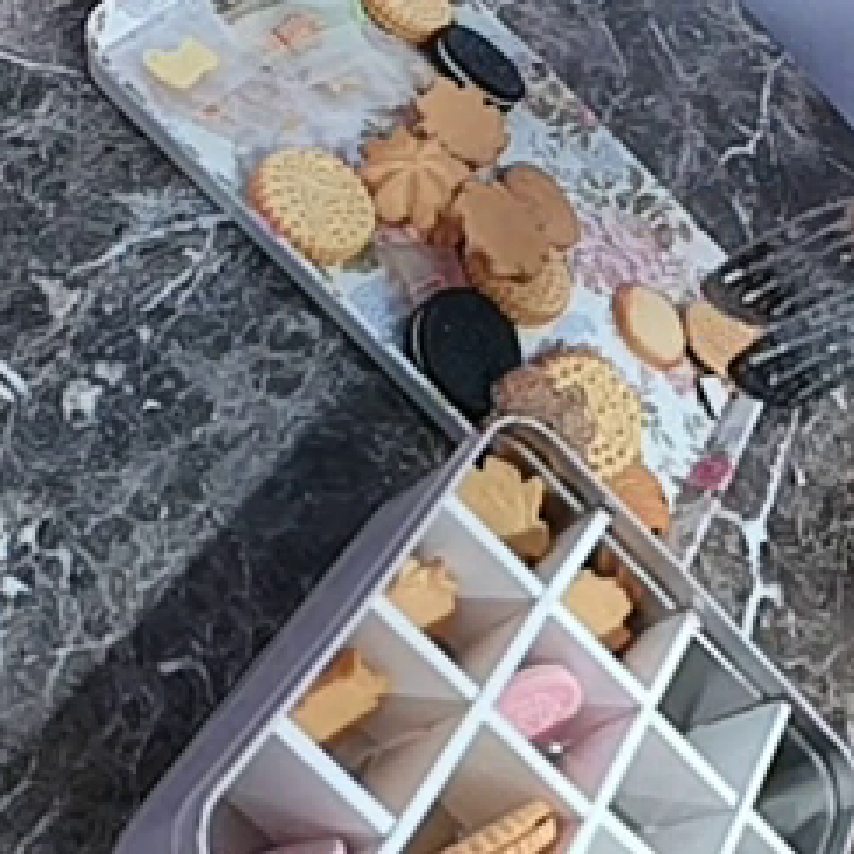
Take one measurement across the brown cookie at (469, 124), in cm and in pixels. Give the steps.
True size ≈ 3.7 cm
Opposite edges: (425, 95), (501, 145)
Size in pixels = √((501 - 425)² + (145 - 95)²) = 91 px
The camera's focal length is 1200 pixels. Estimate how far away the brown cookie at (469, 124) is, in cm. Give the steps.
Depth = focal length · true size / size in pixels = 1200 · 3.7 / 91 = 48.8 cm
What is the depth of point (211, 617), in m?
0.338
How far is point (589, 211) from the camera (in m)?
0.520
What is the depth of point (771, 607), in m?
0.485
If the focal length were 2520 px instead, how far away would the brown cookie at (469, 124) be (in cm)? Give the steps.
Depth = focal length · true size / size in pixels = 2520 · 3.7 / 91 = 102.5 cm
